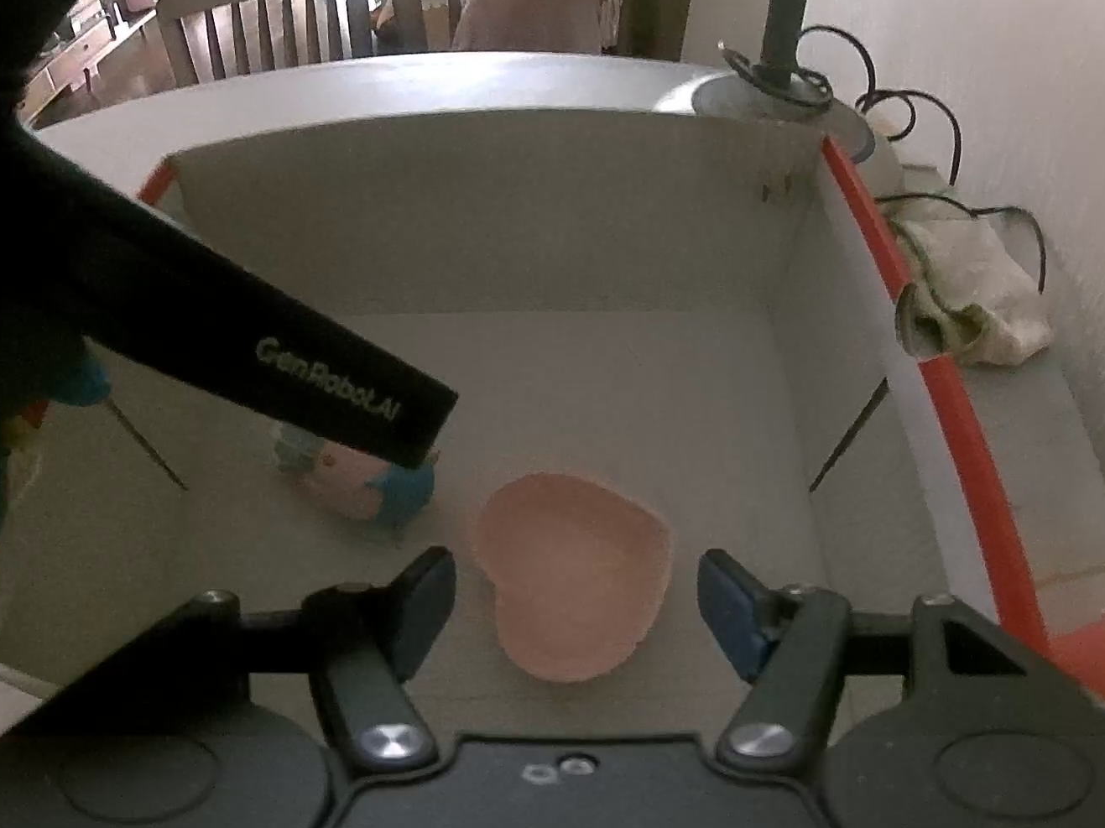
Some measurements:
Prompt: Within the camera frame, is the crumpled cloth located at 971,305 situated up or down from the pink heart-shaped dish located at 576,582?
Response: up

Prompt: Which horizontal direction in the frame leads the pink heart-shaped dish located at 576,582 to the crumpled cloth located at 971,305?
Response: right

Prompt: The gripper's maximum opening is 0.03 metres. Is the pink heart-shaped dish located at 576,582 narrow enough to go between the fingers? Reply YES or NO.
Response: NO

